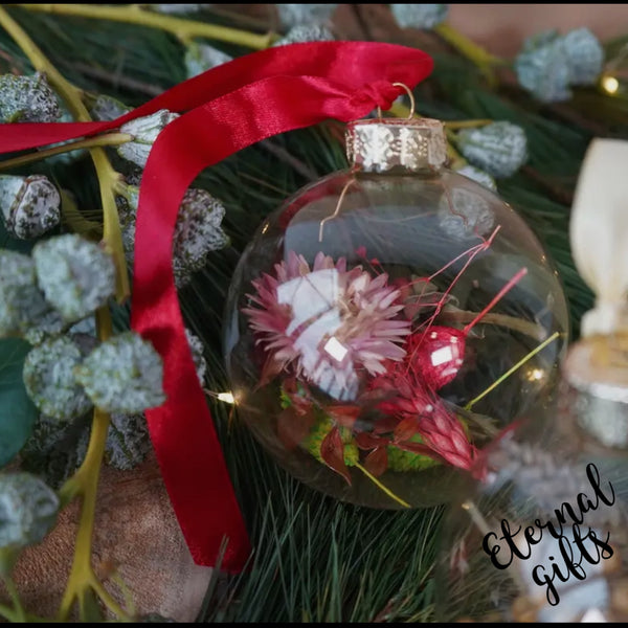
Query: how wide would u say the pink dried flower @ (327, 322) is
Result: 3.8 cm
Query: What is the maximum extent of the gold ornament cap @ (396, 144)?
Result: 2.4 cm
